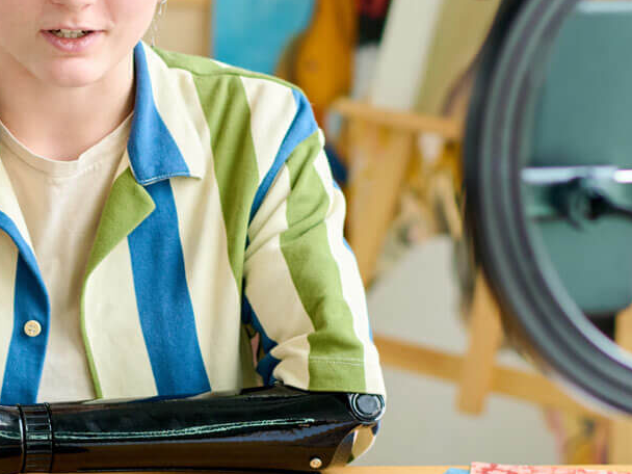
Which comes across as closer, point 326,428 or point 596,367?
point 596,367

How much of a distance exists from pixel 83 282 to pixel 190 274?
4.1 inches

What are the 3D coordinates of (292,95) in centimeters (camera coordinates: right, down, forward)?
(-2, -14, 169)

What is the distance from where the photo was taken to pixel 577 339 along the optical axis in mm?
735

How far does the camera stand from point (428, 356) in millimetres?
3105

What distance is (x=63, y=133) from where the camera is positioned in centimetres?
160

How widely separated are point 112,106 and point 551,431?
5.93 feet

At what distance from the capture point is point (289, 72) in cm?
322

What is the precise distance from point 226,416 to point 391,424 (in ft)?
5.93

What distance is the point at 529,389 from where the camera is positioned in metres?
3.04

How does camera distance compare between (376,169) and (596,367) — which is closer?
(596,367)

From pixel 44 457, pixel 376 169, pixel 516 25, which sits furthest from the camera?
pixel 376 169

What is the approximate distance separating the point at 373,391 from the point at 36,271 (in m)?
0.32

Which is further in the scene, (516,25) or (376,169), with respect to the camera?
(376,169)

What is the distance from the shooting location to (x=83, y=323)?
61.2 inches

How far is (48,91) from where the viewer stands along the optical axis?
158 cm

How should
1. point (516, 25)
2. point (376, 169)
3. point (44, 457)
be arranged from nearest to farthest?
1. point (516, 25)
2. point (44, 457)
3. point (376, 169)

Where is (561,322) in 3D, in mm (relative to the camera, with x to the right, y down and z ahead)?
(103, 36, 731)

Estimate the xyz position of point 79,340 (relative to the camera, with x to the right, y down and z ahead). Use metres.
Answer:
(-0.22, 0.10, 1.57)

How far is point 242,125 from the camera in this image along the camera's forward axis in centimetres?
164

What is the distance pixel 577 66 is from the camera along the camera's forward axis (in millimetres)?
2404

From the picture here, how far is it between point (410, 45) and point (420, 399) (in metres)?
0.66

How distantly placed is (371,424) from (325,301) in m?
0.13
